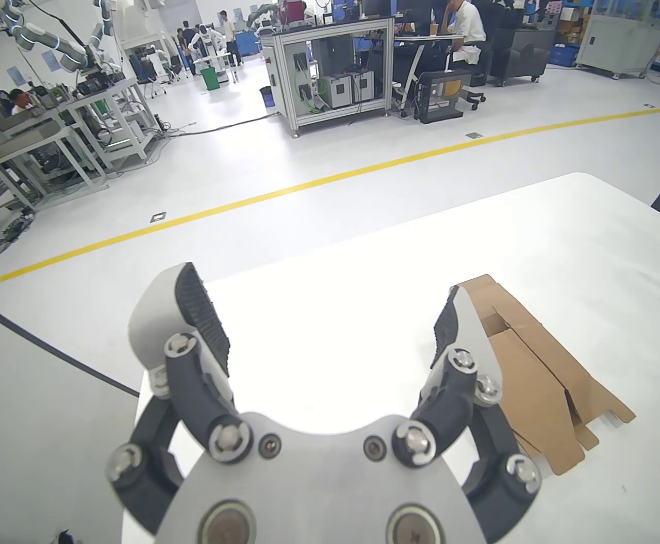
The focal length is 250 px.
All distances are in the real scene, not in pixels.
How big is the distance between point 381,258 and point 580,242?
0.354 m

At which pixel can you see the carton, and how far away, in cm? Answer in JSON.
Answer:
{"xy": [531, 360], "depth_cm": 25.6}

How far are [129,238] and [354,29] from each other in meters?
2.702

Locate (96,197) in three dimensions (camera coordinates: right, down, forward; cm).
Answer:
(-226.7, -78.8, 234.3)

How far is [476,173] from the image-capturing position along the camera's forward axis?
1.751m

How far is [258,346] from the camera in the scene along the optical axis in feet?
1.165

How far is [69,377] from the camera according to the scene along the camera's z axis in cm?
42.0

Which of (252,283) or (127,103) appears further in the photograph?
(127,103)

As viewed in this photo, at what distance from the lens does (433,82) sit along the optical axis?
2.258 meters

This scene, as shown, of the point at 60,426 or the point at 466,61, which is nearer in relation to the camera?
the point at 60,426

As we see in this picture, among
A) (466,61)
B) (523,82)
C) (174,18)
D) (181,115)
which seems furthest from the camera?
(174,18)

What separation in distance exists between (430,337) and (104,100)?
12.128 feet

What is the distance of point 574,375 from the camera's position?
9.69 inches

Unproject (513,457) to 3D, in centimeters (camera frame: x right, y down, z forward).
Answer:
(5.3, 5.1, 6.4)

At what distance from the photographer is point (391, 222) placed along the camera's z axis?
150.9cm

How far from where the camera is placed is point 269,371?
1.075 feet

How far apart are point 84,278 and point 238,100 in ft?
12.535

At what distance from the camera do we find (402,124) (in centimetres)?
252.2
